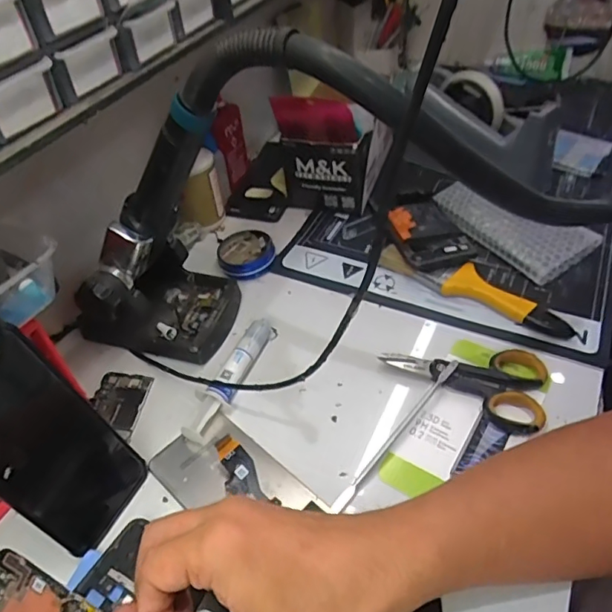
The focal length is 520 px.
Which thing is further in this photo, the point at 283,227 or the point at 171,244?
the point at 283,227

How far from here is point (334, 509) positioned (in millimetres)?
379

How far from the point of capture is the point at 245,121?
735mm

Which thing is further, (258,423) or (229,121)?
(229,121)

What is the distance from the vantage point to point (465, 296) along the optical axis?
0.514 meters

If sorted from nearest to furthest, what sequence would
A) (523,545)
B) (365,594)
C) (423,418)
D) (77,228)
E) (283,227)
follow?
(365,594) < (523,545) < (423,418) < (77,228) < (283,227)

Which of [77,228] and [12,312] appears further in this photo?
[77,228]

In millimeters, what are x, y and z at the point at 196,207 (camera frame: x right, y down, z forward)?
(-130, -117, 611)

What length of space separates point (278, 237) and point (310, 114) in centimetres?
14.6

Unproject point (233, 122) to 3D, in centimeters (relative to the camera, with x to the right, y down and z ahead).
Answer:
(-9.2, -23.4, 65.7)

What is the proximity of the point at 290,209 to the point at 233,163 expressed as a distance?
10.2 cm

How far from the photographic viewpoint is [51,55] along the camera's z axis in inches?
12.22

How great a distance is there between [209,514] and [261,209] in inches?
17.31

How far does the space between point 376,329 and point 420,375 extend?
3.91 inches

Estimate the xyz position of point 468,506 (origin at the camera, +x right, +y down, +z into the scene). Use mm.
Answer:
(88, 109, 281)

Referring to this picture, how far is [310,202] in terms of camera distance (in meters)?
0.643

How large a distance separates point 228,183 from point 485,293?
350 millimetres

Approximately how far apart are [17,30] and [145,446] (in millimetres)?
305

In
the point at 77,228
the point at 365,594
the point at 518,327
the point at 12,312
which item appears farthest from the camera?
the point at 77,228

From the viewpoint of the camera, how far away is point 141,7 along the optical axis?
34.7 cm

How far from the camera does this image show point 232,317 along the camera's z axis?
51.3 cm

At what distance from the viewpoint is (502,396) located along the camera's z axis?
0.428 metres

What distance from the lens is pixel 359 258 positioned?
1.844 ft
